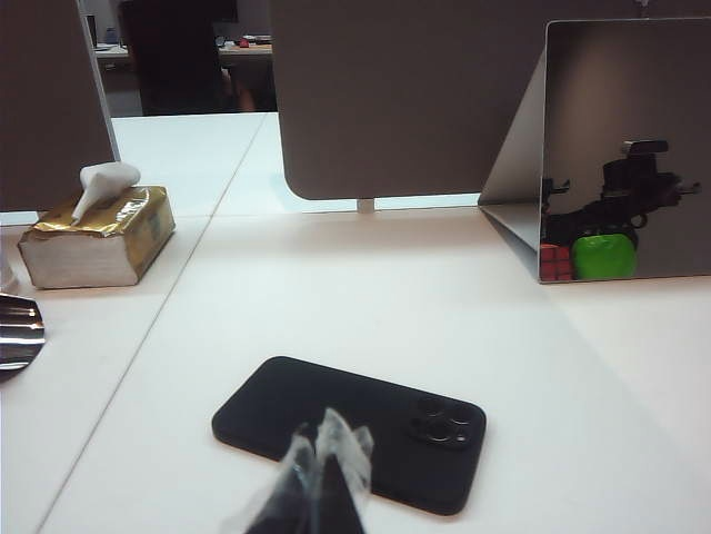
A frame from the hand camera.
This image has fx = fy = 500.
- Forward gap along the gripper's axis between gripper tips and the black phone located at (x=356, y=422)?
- It's 16.3 cm.
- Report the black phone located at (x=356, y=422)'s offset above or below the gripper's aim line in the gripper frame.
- It's 15.6 cm down.
